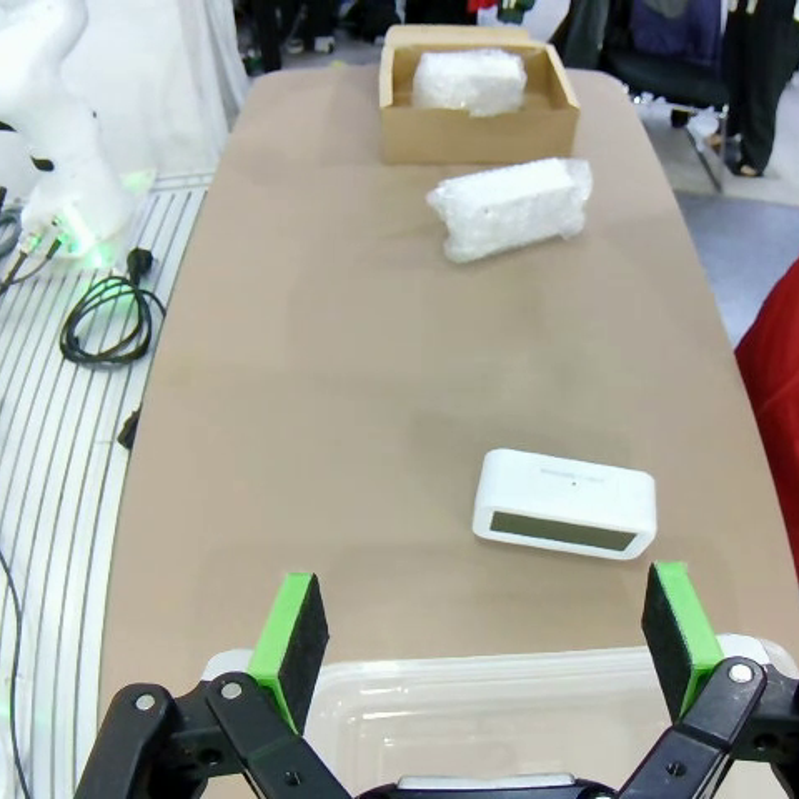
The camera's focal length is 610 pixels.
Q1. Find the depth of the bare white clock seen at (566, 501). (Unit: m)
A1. ~0.43 metres

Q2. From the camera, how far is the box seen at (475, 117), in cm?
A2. ~67 centimetres

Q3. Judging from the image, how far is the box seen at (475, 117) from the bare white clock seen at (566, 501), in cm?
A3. ~49 centimetres

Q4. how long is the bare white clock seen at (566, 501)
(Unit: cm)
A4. ~13 centimetres

